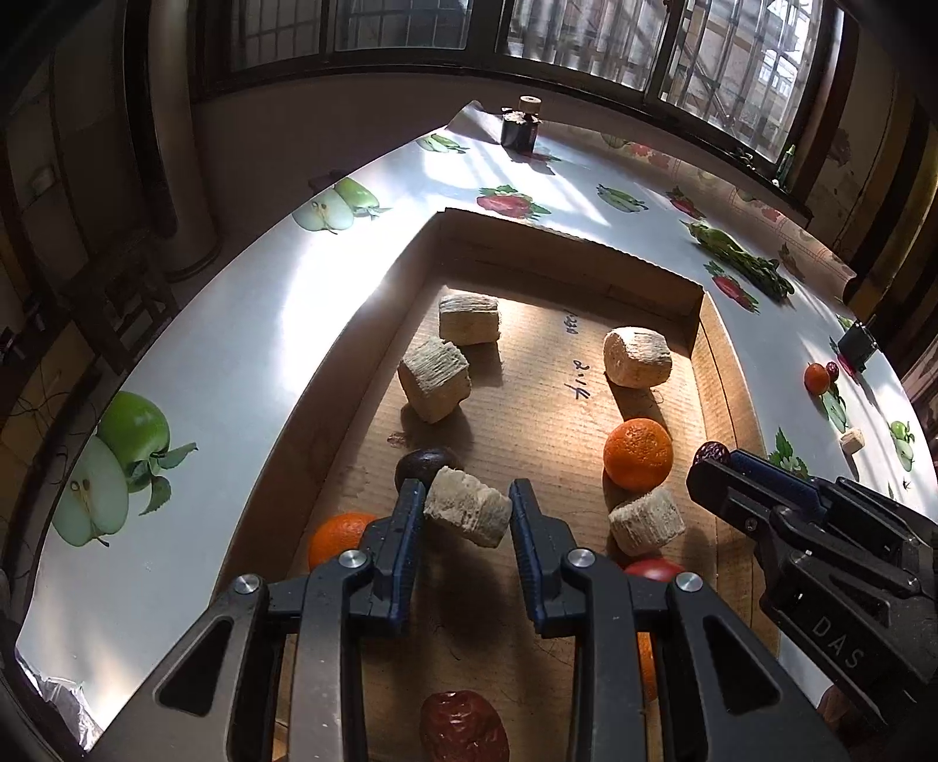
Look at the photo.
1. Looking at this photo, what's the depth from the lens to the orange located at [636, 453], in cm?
13.7cm
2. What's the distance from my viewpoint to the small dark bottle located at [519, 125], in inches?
17.3in
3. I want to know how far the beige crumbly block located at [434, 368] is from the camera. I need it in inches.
5.8in
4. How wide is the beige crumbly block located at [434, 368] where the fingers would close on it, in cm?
3.0cm
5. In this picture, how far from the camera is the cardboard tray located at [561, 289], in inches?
9.3in
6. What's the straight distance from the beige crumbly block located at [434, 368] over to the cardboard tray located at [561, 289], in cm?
13.5cm
